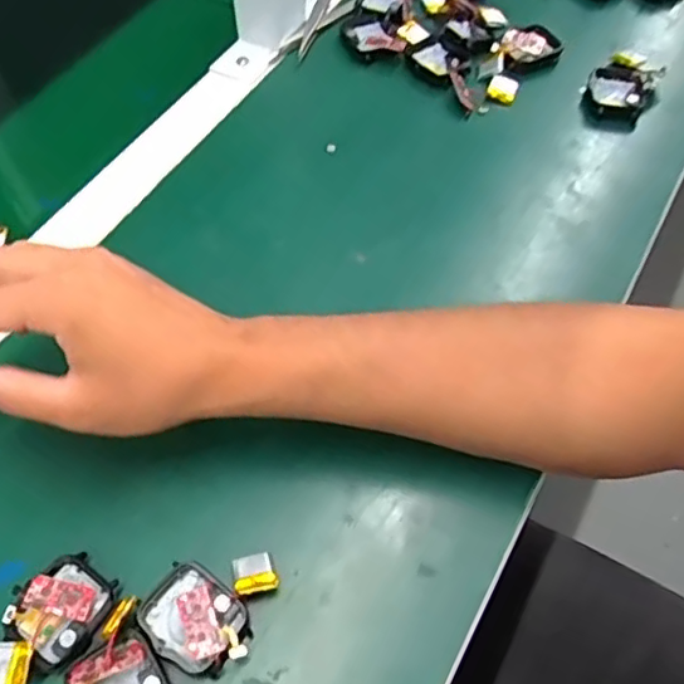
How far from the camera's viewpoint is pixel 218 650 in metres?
0.303

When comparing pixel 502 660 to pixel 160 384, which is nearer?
pixel 160 384

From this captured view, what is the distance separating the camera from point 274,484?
357 mm

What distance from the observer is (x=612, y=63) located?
521 millimetres

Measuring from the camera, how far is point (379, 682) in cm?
30.8

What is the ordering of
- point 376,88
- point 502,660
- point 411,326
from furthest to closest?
point 502,660 → point 376,88 → point 411,326

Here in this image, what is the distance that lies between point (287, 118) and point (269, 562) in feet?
1.015

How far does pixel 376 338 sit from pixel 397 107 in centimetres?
23.8

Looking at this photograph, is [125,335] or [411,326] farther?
[411,326]

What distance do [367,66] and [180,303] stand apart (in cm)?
28.7

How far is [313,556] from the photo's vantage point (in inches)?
13.34

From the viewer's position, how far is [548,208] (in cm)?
45.8

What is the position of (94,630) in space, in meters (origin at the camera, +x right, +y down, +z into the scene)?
(-0.110, 0.128, 0.313)

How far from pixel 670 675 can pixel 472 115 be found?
40.7cm

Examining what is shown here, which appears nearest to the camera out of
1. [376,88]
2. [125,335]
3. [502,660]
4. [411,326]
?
[125,335]

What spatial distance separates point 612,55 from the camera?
0.530 metres

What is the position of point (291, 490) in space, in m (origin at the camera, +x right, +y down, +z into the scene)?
(-0.026, 0.075, 0.356)

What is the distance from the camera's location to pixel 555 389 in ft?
1.065

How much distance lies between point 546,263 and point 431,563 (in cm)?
20.1

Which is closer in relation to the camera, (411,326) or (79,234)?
(411,326)

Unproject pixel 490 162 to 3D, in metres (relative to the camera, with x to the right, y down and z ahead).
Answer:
(0.100, -0.120, 0.483)

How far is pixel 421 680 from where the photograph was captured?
0.308 m

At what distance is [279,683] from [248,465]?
0.340ft
